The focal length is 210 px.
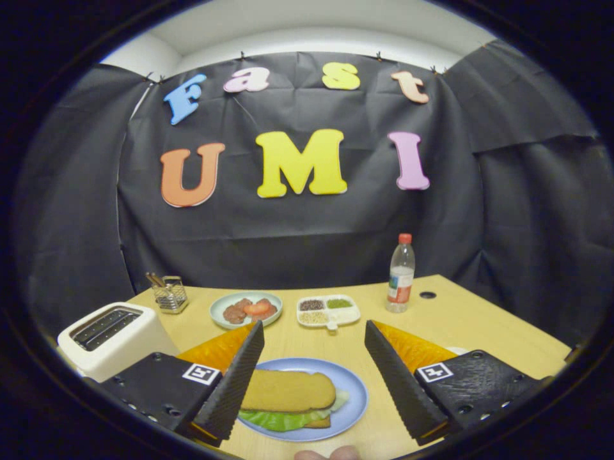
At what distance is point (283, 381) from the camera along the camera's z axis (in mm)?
220

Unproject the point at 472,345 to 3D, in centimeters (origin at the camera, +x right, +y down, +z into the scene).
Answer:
(33.2, 27.2, 24.2)

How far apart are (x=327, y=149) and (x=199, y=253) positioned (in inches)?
28.54

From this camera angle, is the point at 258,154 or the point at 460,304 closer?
the point at 460,304

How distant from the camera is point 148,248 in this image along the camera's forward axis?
72.9 cm

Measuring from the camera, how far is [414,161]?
2.557ft

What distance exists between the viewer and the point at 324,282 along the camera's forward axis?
823 millimetres

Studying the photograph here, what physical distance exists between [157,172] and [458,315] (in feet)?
4.167

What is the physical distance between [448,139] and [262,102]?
3.024 ft

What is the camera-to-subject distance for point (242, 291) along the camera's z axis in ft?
2.137

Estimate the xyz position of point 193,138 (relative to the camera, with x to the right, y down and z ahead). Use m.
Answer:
(-0.532, -0.485, 0.749)

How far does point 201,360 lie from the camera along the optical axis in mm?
77

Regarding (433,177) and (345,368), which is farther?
(433,177)

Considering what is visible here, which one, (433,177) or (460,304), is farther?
(433,177)

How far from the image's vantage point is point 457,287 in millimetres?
551

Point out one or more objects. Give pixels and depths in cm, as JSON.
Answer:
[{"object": "red cap", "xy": [405, 239], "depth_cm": 45.2}, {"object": "pale wooden worktop", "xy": [481, 326], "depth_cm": 29.5}]

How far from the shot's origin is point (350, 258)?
823 millimetres

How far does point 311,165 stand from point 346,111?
0.359 m
